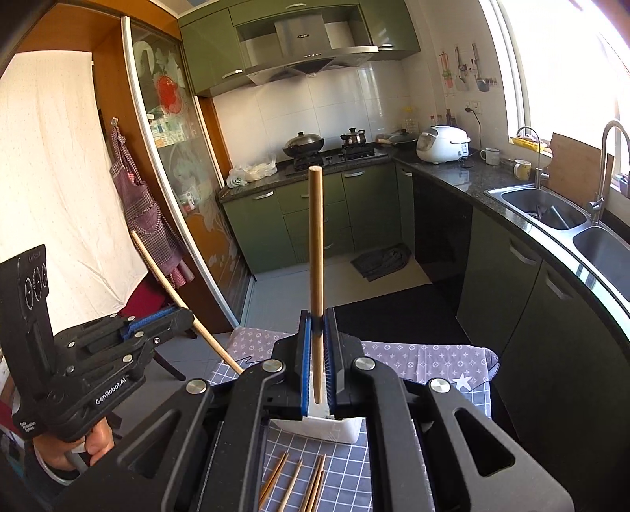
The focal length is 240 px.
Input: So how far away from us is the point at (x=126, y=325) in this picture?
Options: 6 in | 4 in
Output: 6 in
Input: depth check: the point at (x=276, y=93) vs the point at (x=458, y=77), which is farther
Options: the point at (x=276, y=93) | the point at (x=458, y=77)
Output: the point at (x=276, y=93)
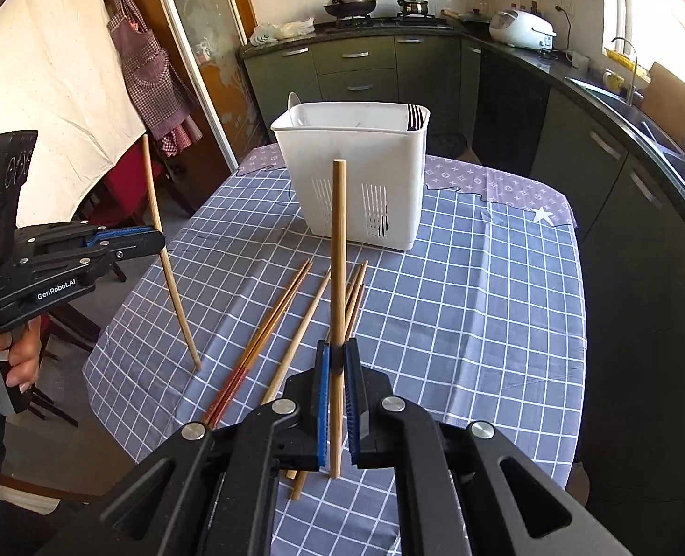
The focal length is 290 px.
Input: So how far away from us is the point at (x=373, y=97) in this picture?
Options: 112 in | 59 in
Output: 59 in
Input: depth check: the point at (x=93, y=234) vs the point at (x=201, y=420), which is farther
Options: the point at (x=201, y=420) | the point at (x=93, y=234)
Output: the point at (x=201, y=420)
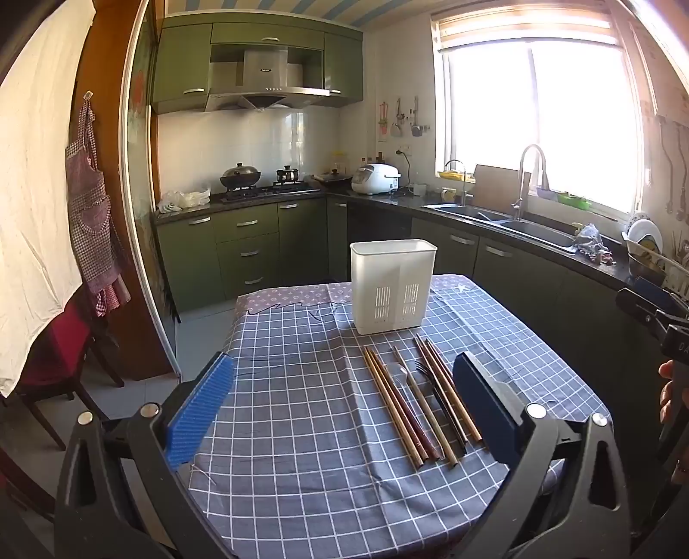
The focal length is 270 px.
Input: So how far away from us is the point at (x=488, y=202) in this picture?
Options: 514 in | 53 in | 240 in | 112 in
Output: 53 in
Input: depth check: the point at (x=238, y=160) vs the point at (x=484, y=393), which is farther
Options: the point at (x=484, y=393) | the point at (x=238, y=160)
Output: the point at (x=238, y=160)
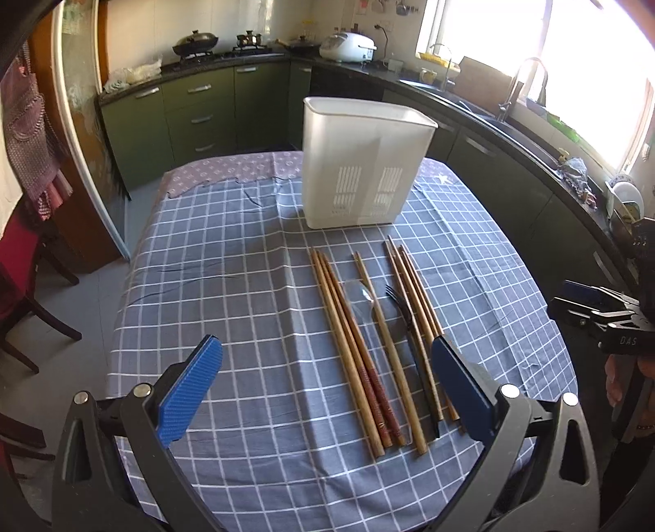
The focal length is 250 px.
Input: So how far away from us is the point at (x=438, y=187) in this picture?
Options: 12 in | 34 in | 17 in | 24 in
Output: 17 in
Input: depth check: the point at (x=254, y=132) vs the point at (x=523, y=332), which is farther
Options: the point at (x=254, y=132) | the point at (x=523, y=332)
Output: the point at (x=254, y=132)
